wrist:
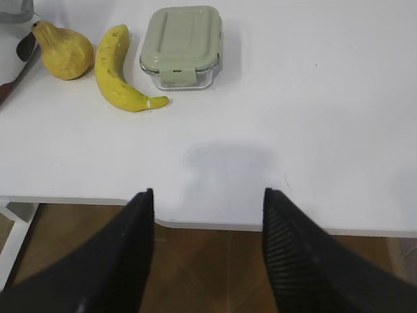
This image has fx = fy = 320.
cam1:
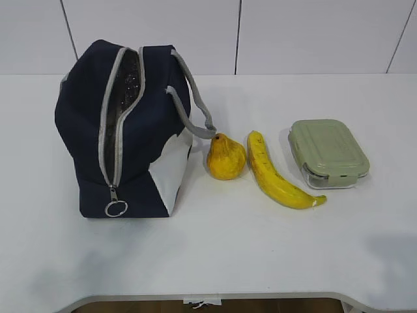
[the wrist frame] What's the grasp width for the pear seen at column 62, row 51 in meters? Roughly 0.067 meters.
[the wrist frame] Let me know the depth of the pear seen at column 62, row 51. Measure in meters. About 0.445 meters.
